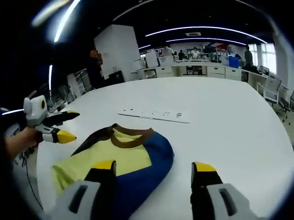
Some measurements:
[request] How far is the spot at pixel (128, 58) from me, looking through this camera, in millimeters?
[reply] 2530 millimeters
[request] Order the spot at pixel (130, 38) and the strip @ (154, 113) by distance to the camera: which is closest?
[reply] the strip @ (154, 113)
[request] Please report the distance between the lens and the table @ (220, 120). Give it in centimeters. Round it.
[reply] 24 centimeters
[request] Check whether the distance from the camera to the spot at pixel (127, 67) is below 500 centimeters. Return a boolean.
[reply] true
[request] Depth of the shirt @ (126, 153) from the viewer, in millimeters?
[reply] 215 millimeters
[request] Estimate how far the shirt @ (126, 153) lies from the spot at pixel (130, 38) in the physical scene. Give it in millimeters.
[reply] 3590 millimeters
